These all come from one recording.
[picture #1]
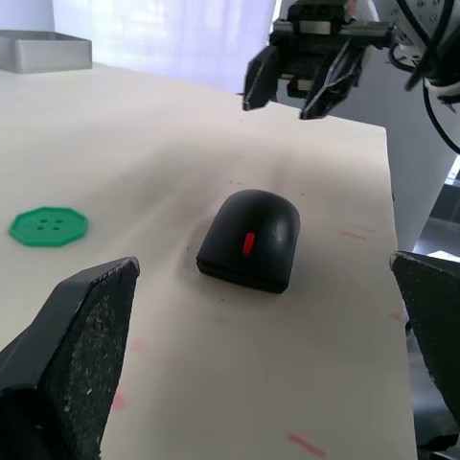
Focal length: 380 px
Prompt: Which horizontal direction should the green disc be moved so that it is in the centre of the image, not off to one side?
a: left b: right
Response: b

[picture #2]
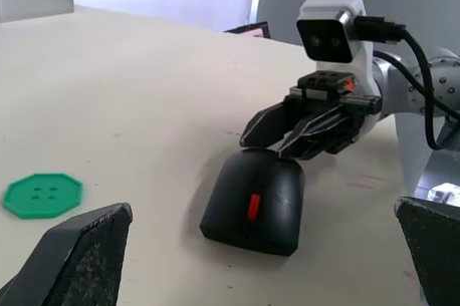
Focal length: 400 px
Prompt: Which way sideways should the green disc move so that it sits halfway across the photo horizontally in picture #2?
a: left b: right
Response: b

